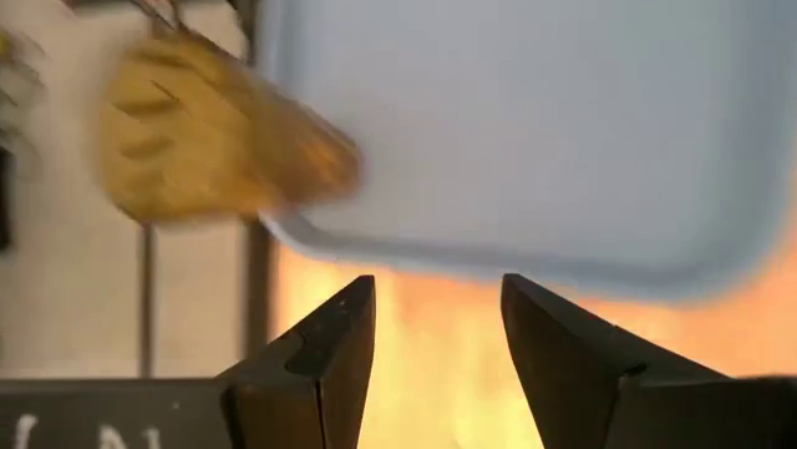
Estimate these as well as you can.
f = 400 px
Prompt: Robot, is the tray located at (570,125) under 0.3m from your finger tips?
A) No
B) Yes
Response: B)

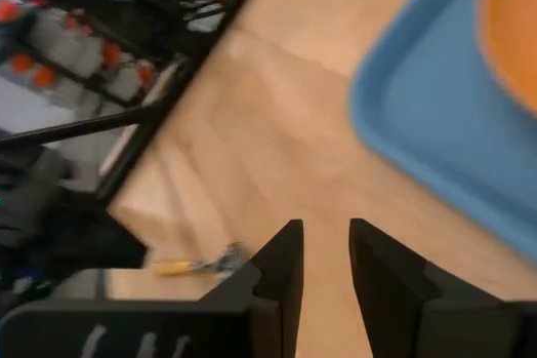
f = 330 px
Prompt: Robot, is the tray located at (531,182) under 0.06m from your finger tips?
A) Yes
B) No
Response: B)

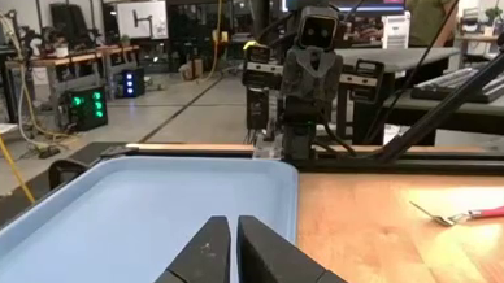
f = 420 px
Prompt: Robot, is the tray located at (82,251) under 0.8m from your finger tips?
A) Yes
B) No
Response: A)

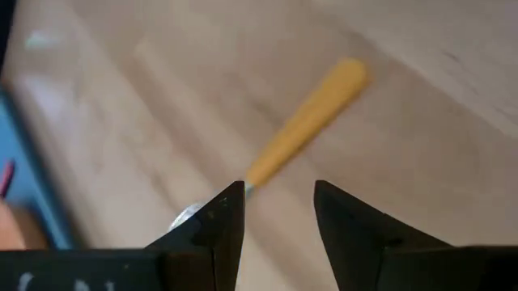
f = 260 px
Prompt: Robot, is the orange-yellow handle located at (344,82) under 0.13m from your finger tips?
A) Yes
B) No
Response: A)

